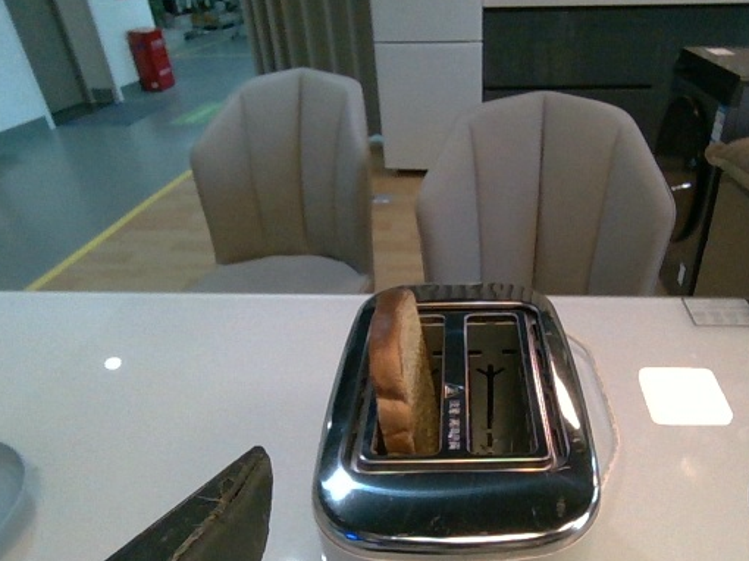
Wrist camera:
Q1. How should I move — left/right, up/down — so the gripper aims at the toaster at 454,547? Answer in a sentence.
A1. You'd go 1.2 centimetres left and 14.9 centimetres down.

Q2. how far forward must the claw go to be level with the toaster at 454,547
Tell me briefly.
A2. Close to 11.1 centimetres.

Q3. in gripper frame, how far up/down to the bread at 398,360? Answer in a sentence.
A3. Move 10.8 centimetres down.

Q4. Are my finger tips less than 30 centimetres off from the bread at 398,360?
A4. Yes.

